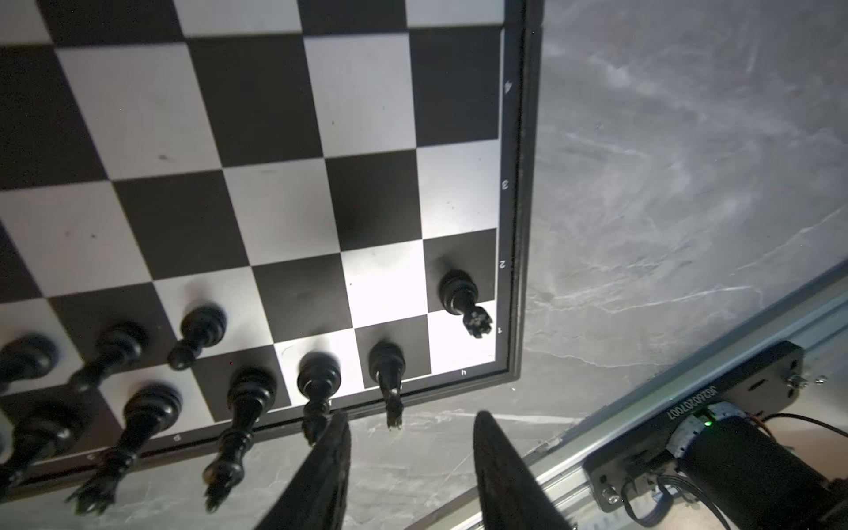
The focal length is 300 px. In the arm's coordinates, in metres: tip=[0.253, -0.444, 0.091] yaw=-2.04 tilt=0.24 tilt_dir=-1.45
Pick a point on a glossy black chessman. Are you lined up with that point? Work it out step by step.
Glossy black chessman: at (204, 323)
Where the gripper would land: (387, 334)
Gap right in the picture ~ -0.073 m
Gap up in the picture ~ 0.018 m
Picture right, in the arm's axes = (cos(yaw), sin(yaw)) = (cos(-2.04), sin(-2.04)) = (-0.452, -0.892)
Picture up, in the arm's axes = (-sin(yaw), cos(yaw)) = (0.892, -0.452)
Move = gap right * picture right + gap up * picture up = -0.073 * (-0.452, -0.892) + 0.018 * (0.892, -0.452) = (0.049, 0.057) m
New position = tip + move = (0.253, -0.444) + (0.049, 0.057) = (0.302, -0.387) m
Length of the move = sqrt(0.049**2 + 0.057**2) = 0.075 m
Lined up (within 0.02 m)? 0.075 >= 0.02, so no
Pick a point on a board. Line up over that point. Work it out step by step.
Board: at (272, 160)
Where the gripper would land: (387, 334)
Gap right in the picture ~ -0.042 m
Gap up in the picture ~ 0.075 m
Picture right, in the arm's axes = (cos(yaw), sin(yaw)) = (cos(-2.04), sin(-2.04)) = (-0.452, -0.892)
Picture up, in the arm's axes = (-sin(yaw), cos(yaw)) = (0.892, -0.452)
Move = gap right * picture right + gap up * picture up = -0.042 * (-0.452, -0.892) + 0.075 * (0.892, -0.452) = (0.086, 0.004) m
New position = tip + move = (0.253, -0.444) + (0.086, 0.004) = (0.339, -0.440) m
Length of the move = sqrt(0.086**2 + 0.004**2) = 0.086 m
Lined up already (within 0.02 m)? 0.086 >= 0.02, so no
